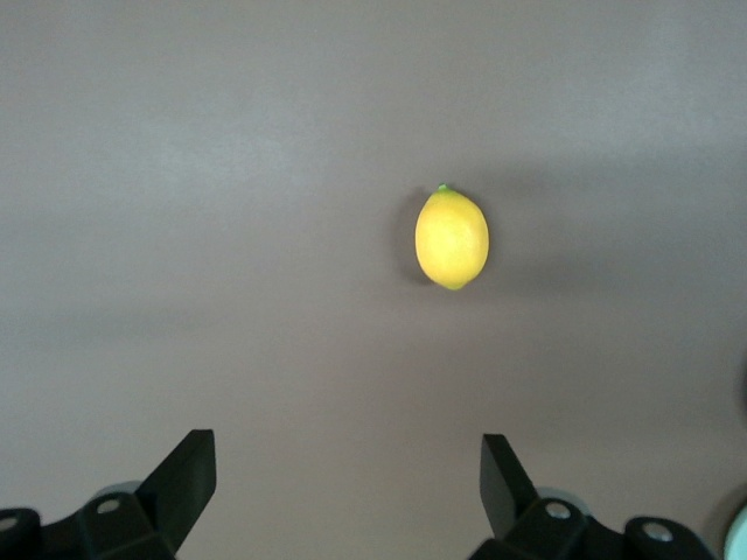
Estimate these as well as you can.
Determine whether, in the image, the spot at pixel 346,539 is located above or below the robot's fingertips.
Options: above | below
below
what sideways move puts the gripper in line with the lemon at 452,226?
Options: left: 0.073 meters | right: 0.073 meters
right: 0.073 meters
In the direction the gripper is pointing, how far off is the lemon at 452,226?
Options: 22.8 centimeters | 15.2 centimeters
22.8 centimeters
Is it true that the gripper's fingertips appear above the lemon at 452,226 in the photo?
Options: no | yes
no
